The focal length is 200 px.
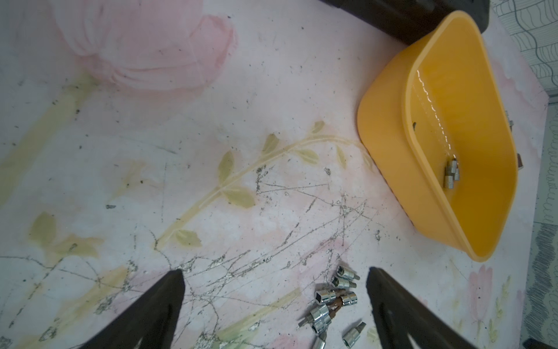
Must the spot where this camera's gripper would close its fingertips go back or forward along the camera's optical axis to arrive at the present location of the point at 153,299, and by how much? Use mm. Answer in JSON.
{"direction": "back", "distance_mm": 21}

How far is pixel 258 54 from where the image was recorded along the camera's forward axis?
0.567 ft

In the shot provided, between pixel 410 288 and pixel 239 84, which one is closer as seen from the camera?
pixel 239 84

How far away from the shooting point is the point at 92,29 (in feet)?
0.410

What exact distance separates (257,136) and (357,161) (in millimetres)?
125

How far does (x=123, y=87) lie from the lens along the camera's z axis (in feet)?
0.434

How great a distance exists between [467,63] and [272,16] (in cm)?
23.1

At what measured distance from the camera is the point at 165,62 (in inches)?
5.62

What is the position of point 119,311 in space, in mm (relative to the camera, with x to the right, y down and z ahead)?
(-107, 91, 134)

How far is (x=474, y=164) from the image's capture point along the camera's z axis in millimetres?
294

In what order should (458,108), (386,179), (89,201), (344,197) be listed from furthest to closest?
1. (458,108)
2. (386,179)
3. (344,197)
4. (89,201)

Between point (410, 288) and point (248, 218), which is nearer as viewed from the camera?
point (248, 218)

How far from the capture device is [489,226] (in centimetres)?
25.2

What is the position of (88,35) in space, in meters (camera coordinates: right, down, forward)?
(-0.119, -0.080, 0.124)

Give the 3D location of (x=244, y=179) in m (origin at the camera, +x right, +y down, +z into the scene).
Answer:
(-0.027, 0.008, 0.170)

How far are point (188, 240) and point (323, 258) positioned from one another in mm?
137

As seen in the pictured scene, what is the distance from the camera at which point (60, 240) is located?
120 millimetres

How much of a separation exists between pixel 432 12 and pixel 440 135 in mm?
168

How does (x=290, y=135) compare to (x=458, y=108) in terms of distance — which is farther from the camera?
(x=458, y=108)

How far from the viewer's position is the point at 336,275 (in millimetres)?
214

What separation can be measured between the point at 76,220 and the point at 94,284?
41 millimetres

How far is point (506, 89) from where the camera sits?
40.3cm

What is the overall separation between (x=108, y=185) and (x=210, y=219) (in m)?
0.071

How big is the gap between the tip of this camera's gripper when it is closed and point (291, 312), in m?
0.128

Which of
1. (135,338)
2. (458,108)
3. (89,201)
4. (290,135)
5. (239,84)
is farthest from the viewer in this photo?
(458,108)

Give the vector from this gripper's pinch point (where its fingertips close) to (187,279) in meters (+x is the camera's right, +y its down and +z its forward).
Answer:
(-0.069, 0.029, 0.056)

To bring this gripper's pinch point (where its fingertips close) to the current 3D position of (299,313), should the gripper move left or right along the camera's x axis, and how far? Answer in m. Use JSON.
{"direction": "right", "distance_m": 0.024}
